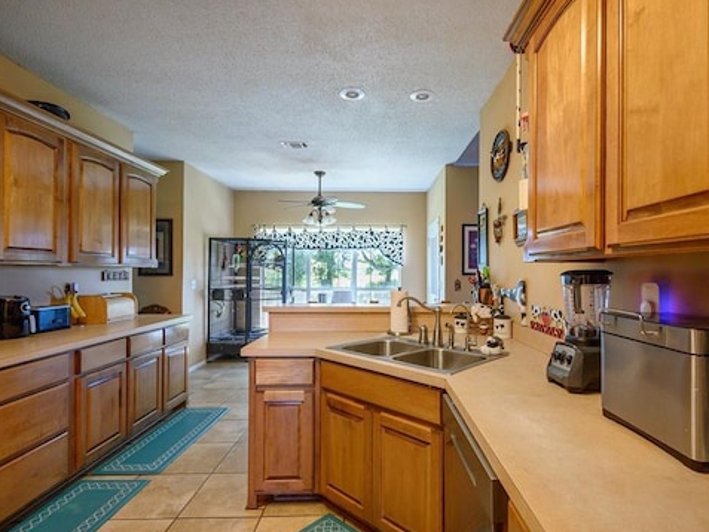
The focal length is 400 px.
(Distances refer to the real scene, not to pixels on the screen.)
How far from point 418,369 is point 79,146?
2.80m

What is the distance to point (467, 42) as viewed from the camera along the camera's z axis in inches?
89.3

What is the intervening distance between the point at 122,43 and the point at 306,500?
2803 millimetres

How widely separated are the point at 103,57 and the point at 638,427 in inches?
130

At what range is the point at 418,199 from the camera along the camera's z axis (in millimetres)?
6638

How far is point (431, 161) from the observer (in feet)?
15.6

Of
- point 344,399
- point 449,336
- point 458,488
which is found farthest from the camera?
point 449,336

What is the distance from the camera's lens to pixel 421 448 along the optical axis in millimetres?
1589

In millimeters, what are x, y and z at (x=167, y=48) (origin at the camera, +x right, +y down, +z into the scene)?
(-1086, -1277, 2488)

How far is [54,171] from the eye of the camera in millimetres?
2730

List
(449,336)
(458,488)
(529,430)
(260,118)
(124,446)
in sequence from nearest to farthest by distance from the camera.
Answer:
(529,430) → (458,488) → (449,336) → (124,446) → (260,118)

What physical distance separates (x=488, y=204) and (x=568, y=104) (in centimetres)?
178

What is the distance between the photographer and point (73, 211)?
290 centimetres

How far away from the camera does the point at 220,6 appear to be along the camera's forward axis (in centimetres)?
207

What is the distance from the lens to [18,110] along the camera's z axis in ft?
7.95

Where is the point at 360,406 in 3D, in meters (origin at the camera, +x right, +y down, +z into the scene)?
(0.04, 0.65, 1.86)

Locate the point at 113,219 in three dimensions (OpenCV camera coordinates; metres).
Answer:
(-1.87, -0.36, 3.32)

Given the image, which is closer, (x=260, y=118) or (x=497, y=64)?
(x=497, y=64)

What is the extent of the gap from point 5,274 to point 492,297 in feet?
10.3

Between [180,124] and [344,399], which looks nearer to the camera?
[344,399]

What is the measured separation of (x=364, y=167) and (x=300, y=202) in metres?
1.56

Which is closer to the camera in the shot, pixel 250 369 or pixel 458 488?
pixel 458 488

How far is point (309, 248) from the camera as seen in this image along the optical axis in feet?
21.9
